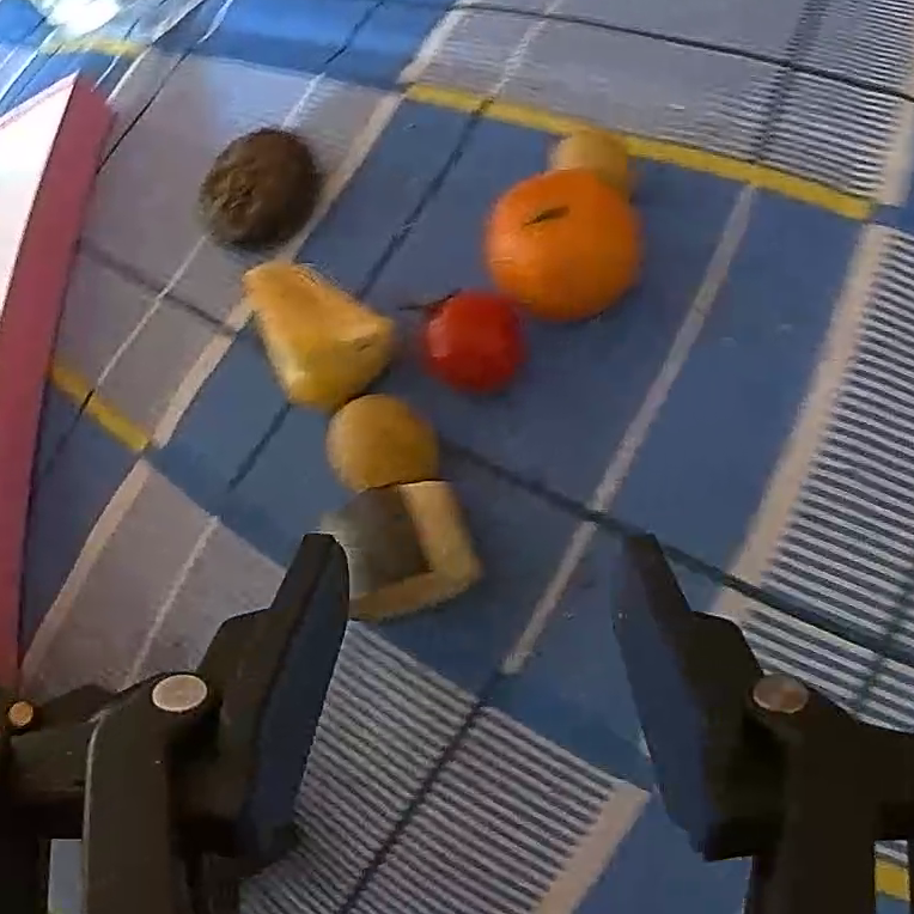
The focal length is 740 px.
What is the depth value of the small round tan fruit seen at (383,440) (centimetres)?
About 17.8 cm.
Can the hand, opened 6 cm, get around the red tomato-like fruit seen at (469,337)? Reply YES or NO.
YES.
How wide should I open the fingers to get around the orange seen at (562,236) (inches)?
About 1.5 in.
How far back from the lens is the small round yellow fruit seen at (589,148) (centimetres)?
About 20.0 cm.
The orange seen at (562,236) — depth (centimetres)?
About 17.5 cm.
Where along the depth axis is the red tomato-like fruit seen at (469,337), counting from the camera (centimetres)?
About 18.4 cm.
